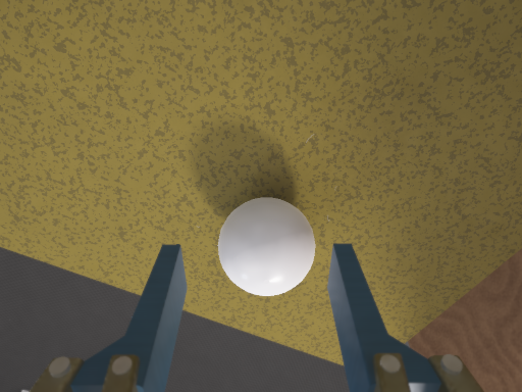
**Along the approach direction, how far is the ball past the fingertips? Answer in centimeters. Roughly is fine. Return JSON.**
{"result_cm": 4}

**What is the lateral distance, with direction, from the gripper tips to the spot at (221, 292)? Answer in centimeters. Roughly is fine. Return JSON. Use signs: + is right.**
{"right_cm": -3}

**lateral offset of the spot at (82, 57) from the gripper fingers? Answer in centimeters. Roughly is fine. Return JSON. Use signs: + is right.**
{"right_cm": -9}

**How big is the sideways gap from the hand to the spot at (417, 195), and which way? Answer in centimeters. Roughly is fine. Return JSON. Use signs: + is right.**
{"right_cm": 10}

**Along the direction of approach, how far does the spot at (221, 292) lie ahead of the tips? Answer in centimeters. Roughly is fine. Return JSON.**
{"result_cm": 10}

